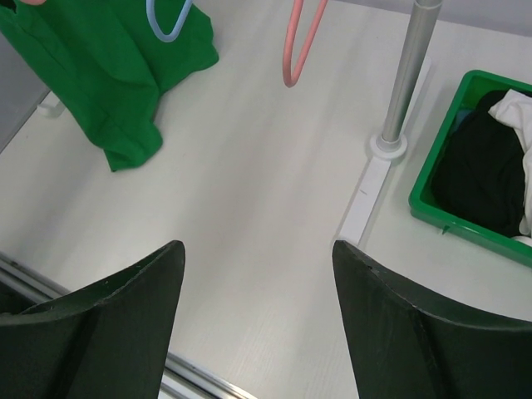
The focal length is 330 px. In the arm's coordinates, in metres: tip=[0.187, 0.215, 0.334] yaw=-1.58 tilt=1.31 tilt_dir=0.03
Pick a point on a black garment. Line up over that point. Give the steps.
Black garment: pixel (477, 183)
Spot straight below the gripper: (294, 317)
Error right in the picture ≈ 0.234 m
Error up in the picture ≈ 0.143 m
Picture right, in the arm's axes = (cos(yaw), sin(yaw)) = (cos(-1.58), sin(-1.58)) = (-0.009, -1.000)
Picture up, in the arm's axes = (-sin(yaw), cos(yaw)) = (1.000, -0.009)
Move = error right × picture right + error up × picture up = 0.234 × (-0.009, -1.000) + 0.143 × (1.000, -0.009) = (0.141, -0.235) m
New position = tip + move = (0.187, 0.215) + (0.141, -0.235) = (0.328, -0.020) m
Distance to move = √(0.141² + (-0.235)²) = 0.274 m
Already lined up (within 0.02 m)? 0.274 ≥ 0.02, so no
